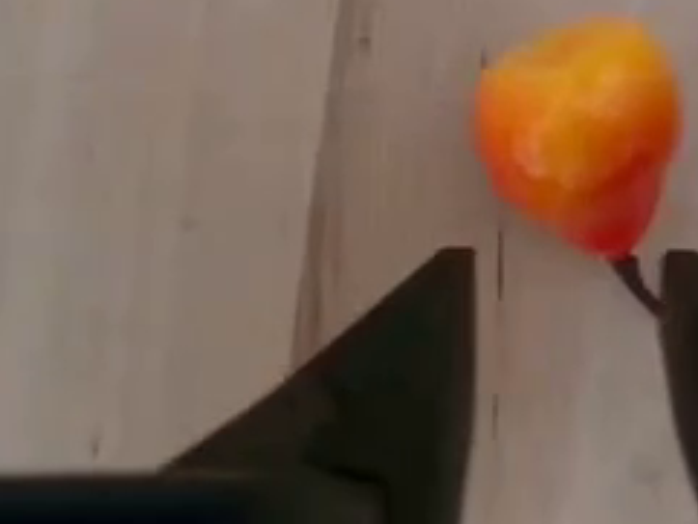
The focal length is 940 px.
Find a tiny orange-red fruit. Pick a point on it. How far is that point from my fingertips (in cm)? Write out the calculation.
Where the fingertips would meet: pixel (575, 299), depth ≈ 11.0 cm
Tiny orange-red fruit: pixel (580, 94), depth ≈ 12.6 cm
Ahead = object depth - fingertip depth = 12.6 - 11.0 = 1.6 cm
Right of the fingertips ≈ 0.2 cm
Down from the fingertips ≈ -2.5 cm
Distance = sqrt(ahead^2 + right^2 + down^2) = sqrt(1.6^2 + 0.2^2 + (-2.5)^2) = 3.0 cm
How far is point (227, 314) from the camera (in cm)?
14.8
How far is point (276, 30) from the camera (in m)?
0.148
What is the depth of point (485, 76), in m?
0.138
